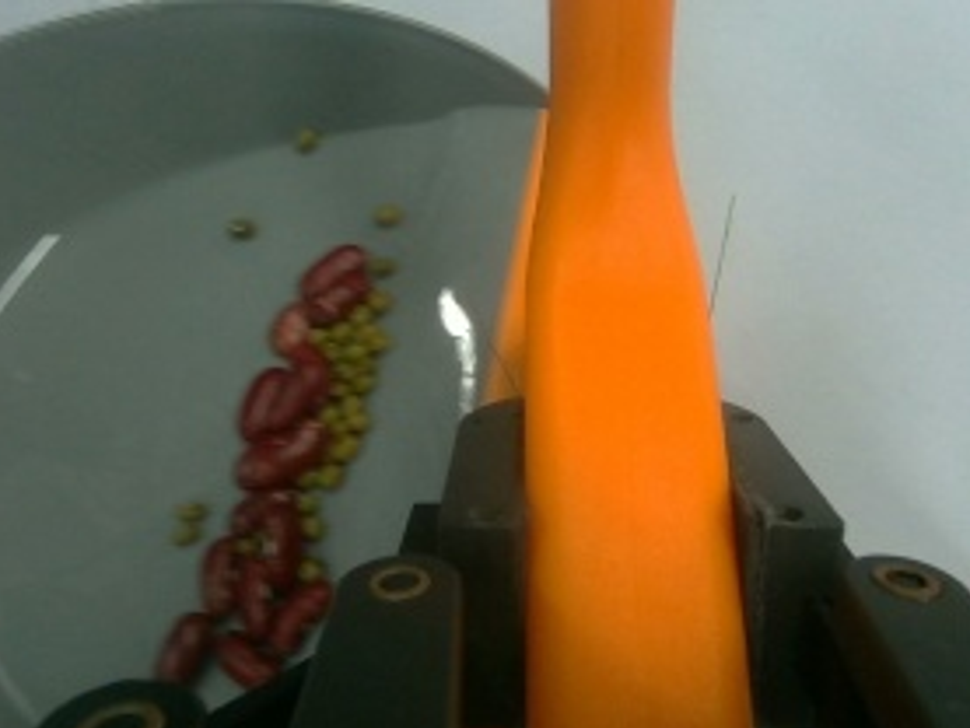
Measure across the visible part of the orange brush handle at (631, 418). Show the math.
Real size ≈ 2.2 cm
Opposite edges: (526, 420), (719, 418)
Size in pixels = √((719 − 526)² + (420 − 418)²) = 193 px
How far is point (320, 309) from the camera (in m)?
0.167
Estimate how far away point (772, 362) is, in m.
0.164
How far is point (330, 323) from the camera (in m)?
0.167
